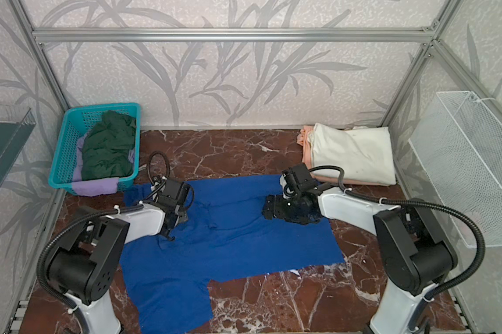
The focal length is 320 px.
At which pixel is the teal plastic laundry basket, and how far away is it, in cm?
(75, 121), 117.7 cm
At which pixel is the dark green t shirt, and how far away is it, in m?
(108, 146), 1.087 m
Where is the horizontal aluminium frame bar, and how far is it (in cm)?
(400, 35), 96.6 cm
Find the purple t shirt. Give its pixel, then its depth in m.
(91, 188), 0.943 m
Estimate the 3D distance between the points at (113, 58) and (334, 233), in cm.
88.7
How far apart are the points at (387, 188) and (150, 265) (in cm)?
79.8
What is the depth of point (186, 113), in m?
1.234
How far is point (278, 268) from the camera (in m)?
0.890
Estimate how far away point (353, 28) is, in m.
0.981
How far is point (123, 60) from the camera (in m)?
1.060
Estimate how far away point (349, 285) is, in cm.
86.5
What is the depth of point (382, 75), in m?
1.118
